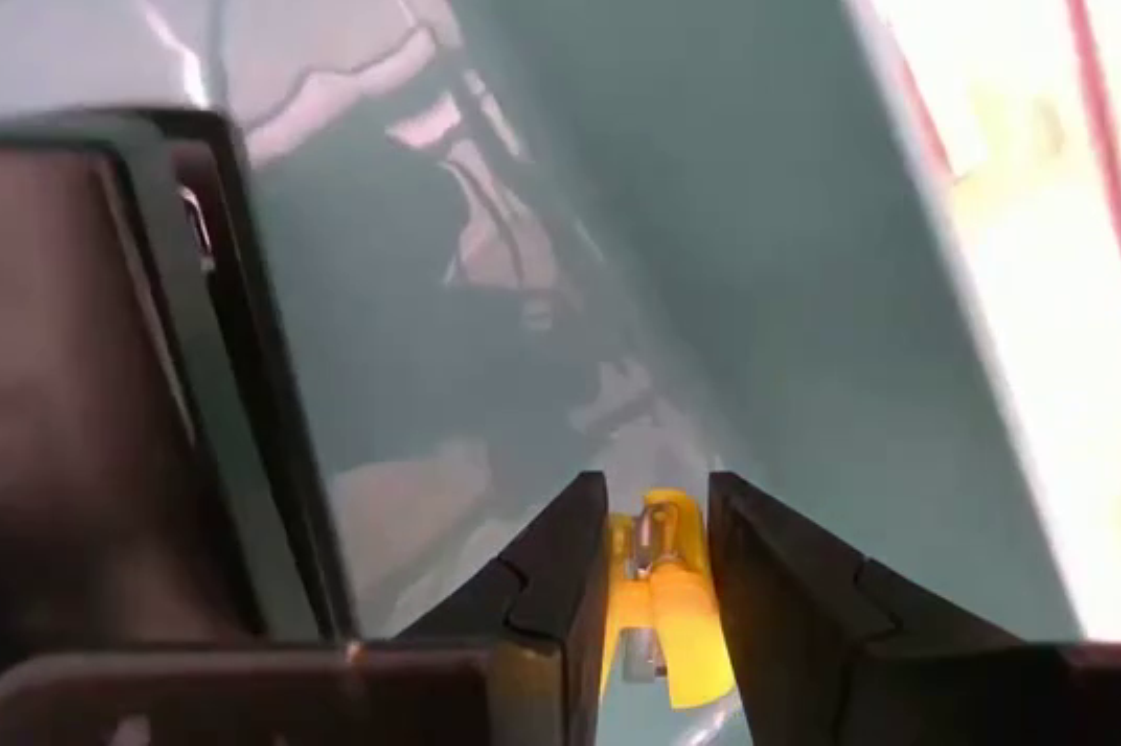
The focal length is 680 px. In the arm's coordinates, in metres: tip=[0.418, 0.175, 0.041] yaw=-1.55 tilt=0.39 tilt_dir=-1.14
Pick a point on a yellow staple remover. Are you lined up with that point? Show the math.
Yellow staple remover: at (670, 623)
Where the gripper would land: (653, 495)
Error right in the image ≈ -0.004 m
Error up in the image ≈ -0.014 m
Image right, in the arm's axes = (cos(yaw), sin(yaw)) = (cos(-1.55), sin(-1.55)) = (0.021, -1.000)
Image up, in the arm's axes = (-sin(yaw), cos(yaw)) = (1.000, 0.021)
Move = error right × image right + error up × image up = -0.004 × (0.021, -1.000) + (-0.014) × (1.000, 0.021) = (-0.014, 0.004) m
New position = tip + move = (0.418, 0.175) + (-0.014, 0.004) = (0.404, 0.179) m
Distance to move = √((-0.014)² + 0.004²) = 0.015 m
Lined up (within 0.02 m)? 0.015 < 0.02, so yes
